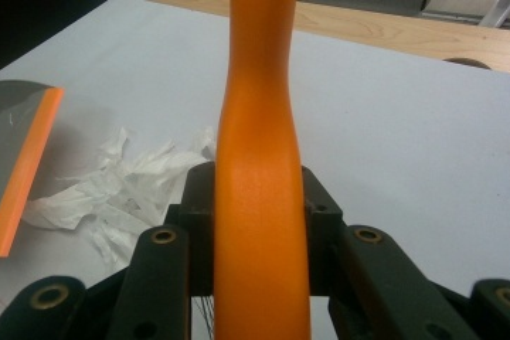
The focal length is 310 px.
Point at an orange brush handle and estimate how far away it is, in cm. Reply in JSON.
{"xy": [262, 281], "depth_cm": 6.9}
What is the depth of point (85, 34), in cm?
47.9
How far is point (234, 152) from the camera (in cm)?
8.4
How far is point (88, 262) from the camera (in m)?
0.233
